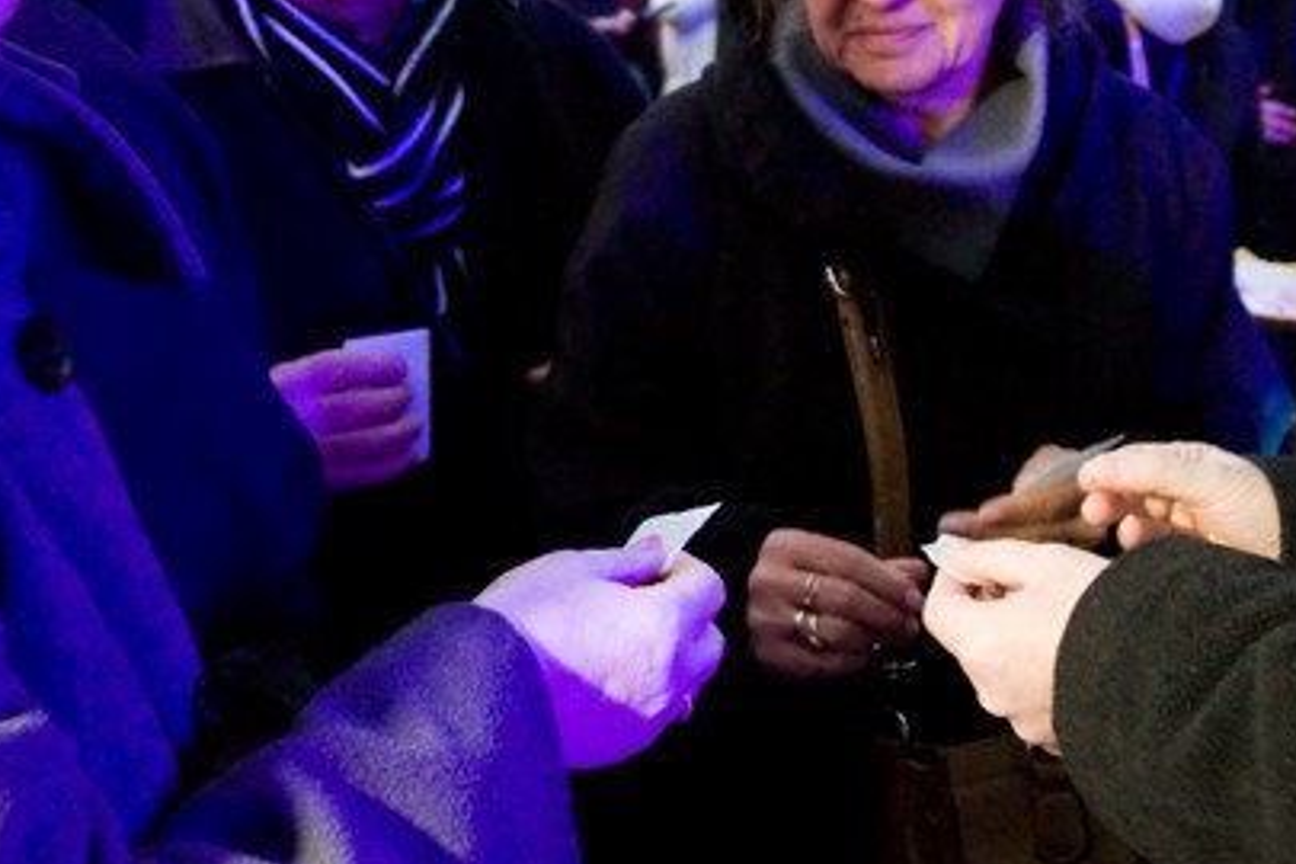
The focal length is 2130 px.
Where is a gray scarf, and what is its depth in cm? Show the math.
Position in the image: (939, 174)
Opposite edges: (766, 52), (1012, 200)
Apparent size = sqrt((1012 - 766)^2 + (200 - 52)^2) = 287 px
Real size ≈ 16.1 cm
Depth = focal length * real size / apparent size = 2130 * 16.1 / 287 = 119.5 cm
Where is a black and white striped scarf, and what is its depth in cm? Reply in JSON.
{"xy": [372, 110], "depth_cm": 148.9}
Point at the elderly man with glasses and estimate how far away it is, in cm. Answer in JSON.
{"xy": [376, 129], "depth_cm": 148.1}
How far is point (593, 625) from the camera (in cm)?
83.1
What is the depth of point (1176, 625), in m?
0.766
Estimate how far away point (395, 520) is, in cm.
143.2
